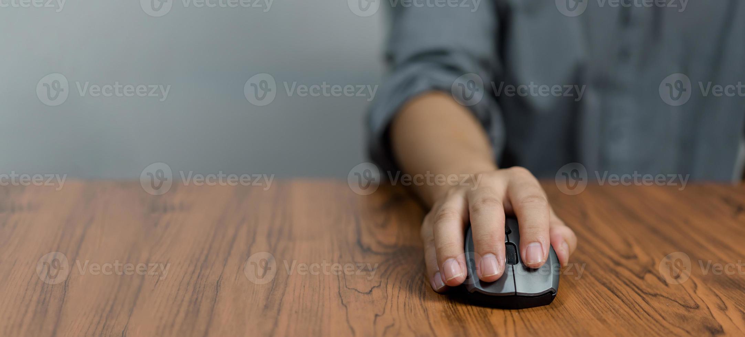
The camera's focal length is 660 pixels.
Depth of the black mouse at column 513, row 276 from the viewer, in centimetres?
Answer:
45.7 centimeters
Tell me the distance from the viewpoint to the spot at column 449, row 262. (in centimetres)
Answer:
46.3 centimeters
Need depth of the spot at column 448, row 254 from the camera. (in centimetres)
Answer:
47.0 centimeters
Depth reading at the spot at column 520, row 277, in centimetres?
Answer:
45.6 centimeters
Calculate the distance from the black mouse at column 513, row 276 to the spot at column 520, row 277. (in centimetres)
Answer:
0.5 centimeters
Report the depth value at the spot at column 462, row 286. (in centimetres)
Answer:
46.3 centimeters
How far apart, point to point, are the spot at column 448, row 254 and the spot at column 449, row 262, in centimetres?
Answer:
0.9 centimeters
